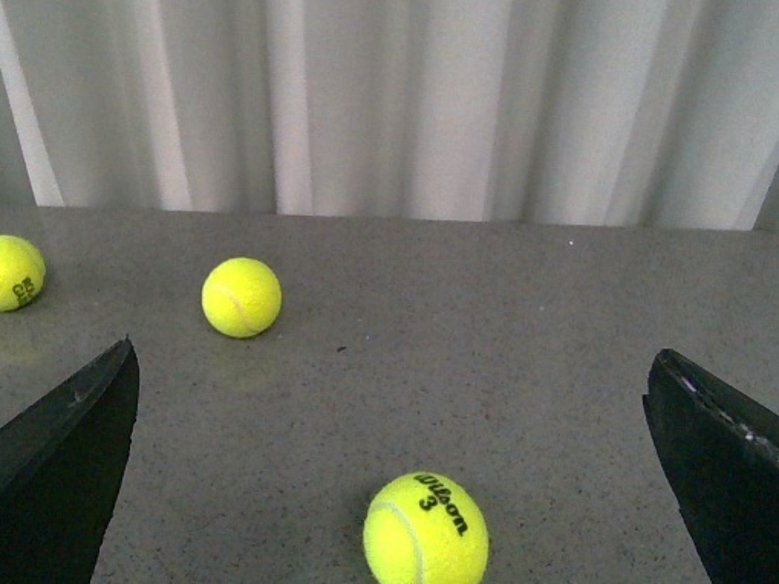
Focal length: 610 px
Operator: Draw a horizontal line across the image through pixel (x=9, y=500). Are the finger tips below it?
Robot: no
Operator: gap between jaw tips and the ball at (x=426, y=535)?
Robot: 25 cm
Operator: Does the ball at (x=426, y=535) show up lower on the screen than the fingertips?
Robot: yes
